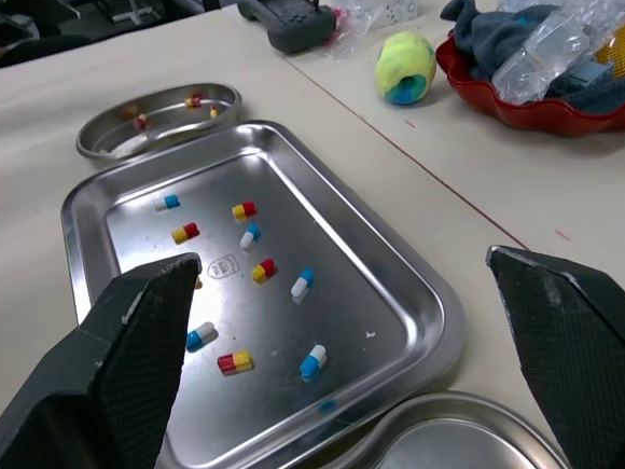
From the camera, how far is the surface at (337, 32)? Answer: ~0.564 metres
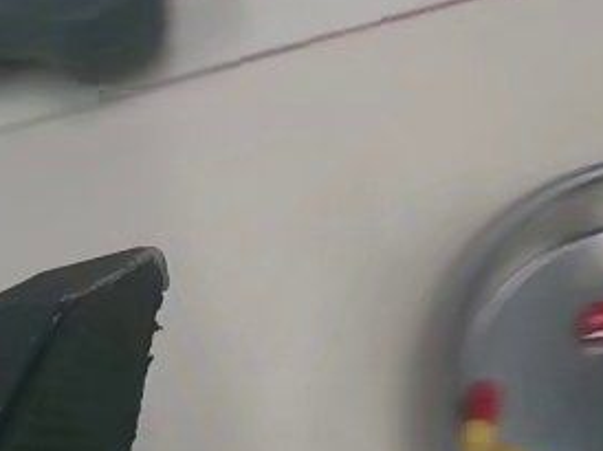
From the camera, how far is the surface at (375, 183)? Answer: ~0.233 metres
